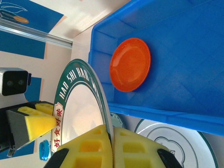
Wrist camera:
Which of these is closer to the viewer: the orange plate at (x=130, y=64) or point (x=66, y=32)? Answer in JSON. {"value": "orange plate at (x=130, y=64)"}
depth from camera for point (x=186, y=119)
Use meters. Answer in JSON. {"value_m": 0.184}
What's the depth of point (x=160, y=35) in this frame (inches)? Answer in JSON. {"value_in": 13.1}
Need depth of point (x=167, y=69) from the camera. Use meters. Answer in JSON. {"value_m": 0.310}
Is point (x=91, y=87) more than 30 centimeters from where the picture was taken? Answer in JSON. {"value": false}
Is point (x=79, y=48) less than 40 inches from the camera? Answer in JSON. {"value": true}
